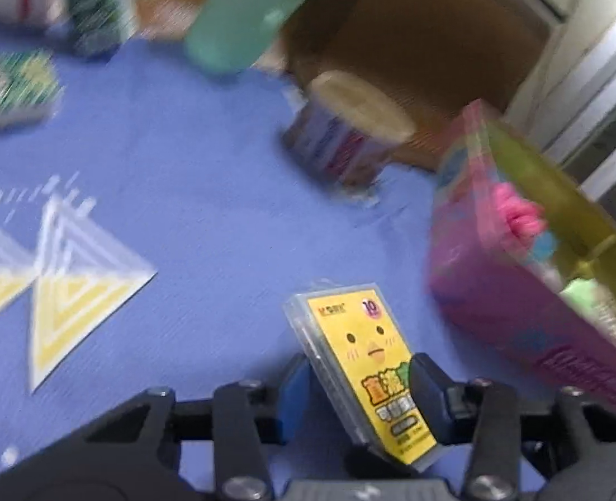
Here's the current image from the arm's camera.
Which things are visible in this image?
The image shows a black gripper, a pack with a yellow label, a blue cloth with triangle patterns, a pink box holding colorful items, a round tub and a green container.
The spot at pixel [71, 78] is how far from the camera (inches)? Format: JSON
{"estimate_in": 9.6}
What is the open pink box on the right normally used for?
Storing small items.
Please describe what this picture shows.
A black two-fingered gripper is positioned around a small pack with a yellow cartoon-face label on a blue cloth, with a pink box and other blurred items nearby.
